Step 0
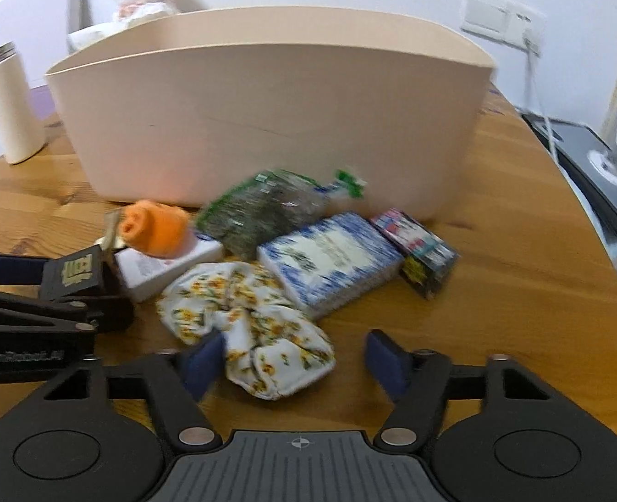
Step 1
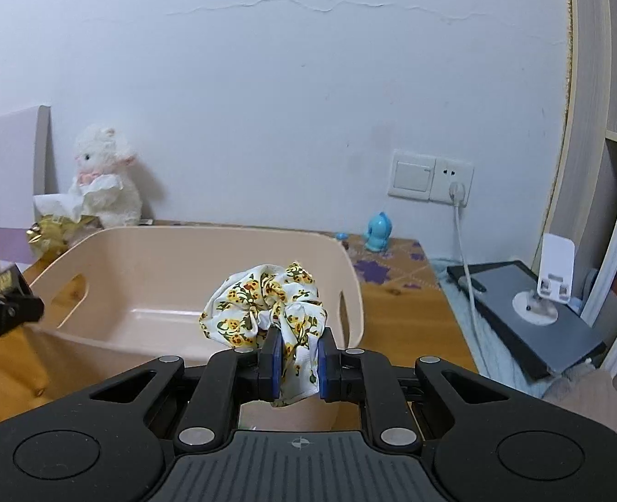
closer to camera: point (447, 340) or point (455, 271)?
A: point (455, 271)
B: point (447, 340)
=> B
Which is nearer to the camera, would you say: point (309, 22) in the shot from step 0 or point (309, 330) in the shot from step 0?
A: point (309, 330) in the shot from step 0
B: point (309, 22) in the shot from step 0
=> A
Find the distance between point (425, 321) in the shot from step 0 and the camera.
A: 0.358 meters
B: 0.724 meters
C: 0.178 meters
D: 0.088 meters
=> C
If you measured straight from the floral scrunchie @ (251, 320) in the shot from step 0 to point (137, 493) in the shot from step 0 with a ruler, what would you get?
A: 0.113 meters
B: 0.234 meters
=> A
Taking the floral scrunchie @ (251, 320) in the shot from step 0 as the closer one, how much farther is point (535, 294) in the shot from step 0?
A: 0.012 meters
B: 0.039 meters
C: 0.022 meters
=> B
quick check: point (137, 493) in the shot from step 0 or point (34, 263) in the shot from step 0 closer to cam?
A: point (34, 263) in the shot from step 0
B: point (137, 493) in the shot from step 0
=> B
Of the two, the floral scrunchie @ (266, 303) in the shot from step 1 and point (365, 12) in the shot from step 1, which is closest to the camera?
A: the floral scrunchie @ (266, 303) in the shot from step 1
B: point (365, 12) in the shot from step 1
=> A
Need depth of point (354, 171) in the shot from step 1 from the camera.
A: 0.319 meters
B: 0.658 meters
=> B
